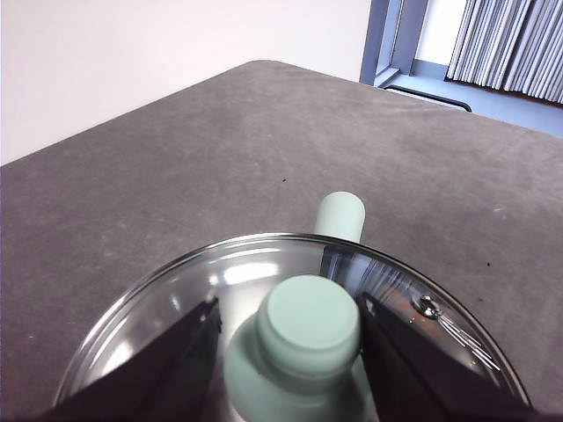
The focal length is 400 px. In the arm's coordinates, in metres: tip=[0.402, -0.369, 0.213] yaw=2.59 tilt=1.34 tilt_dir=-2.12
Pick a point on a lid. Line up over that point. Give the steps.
Lid: at (237, 270)
Where the gripper would land: (291, 307)
Offset right in the image ≈ -0.023 m
Offset up in the image ≈ 0.046 m
Image right, in the arm's axes = (cos(yaw), sin(yaw)) = (cos(2.59), sin(2.59)) = (-0.852, 0.524)
Image up, in the arm's axes = (-sin(yaw), cos(yaw)) = (-0.524, -0.852)
Move = offset right · image right + offset up · image up = -0.023 · (-0.852, 0.524) + 0.046 · (-0.524, -0.852) = (-0.005, -0.051) m
Goal = tip + move = (0.402, -0.369) + (-0.005, -0.051) = (0.397, -0.420) m
Distance to move = √((-0.005)² + (-0.051)²) = 0.051 m
Lined up before moving (within 0.02 m)? 0.051 ≥ 0.02, so no
